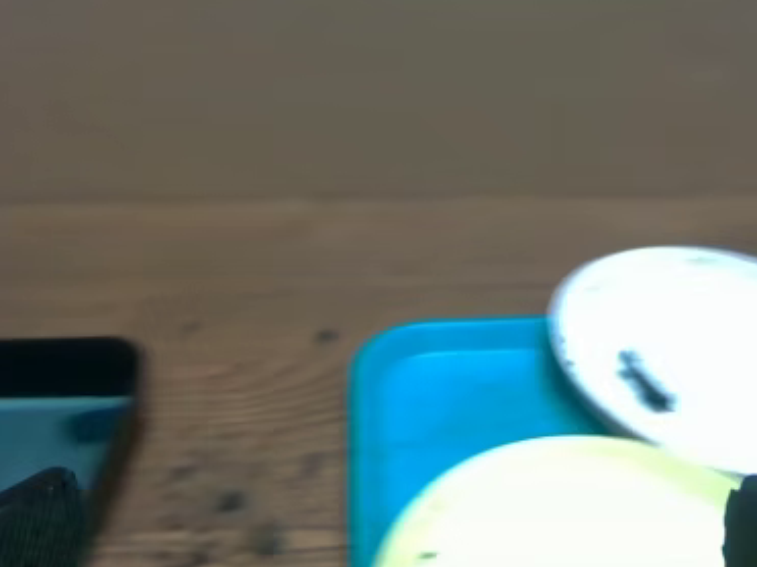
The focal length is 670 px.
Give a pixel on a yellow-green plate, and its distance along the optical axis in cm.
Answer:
x=570, y=527, 29.2 cm
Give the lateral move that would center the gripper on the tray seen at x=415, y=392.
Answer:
0.6 cm right
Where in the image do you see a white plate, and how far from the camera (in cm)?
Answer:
x=731, y=362, 38.1 cm
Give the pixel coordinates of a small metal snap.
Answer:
No small metal snap in this image
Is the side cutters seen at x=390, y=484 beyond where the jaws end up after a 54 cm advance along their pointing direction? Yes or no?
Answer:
Not found
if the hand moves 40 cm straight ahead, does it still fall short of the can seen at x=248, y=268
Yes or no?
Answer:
Not in this picture
